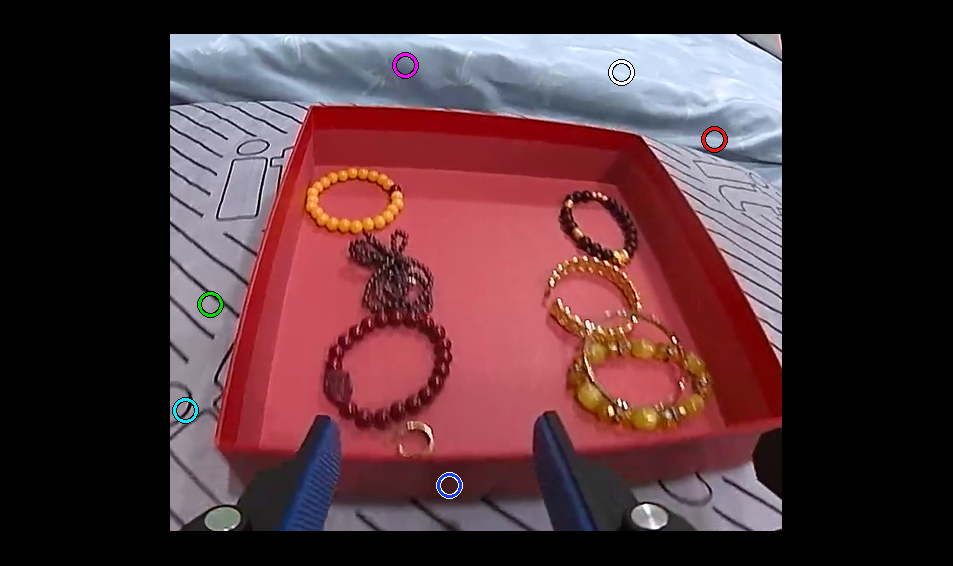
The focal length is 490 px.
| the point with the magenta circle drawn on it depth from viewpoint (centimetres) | 46.0 |
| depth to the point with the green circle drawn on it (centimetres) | 23.8 |
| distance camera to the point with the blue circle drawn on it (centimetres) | 17.2 |
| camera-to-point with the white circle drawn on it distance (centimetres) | 50.4 |
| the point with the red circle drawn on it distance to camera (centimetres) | 53.6 |
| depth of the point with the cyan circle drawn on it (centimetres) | 19.3 |
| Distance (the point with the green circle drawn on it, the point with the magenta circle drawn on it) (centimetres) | 32.9 |
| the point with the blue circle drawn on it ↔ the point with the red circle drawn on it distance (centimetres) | 53.7 |
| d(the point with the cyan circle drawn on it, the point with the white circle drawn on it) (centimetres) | 52.3 |
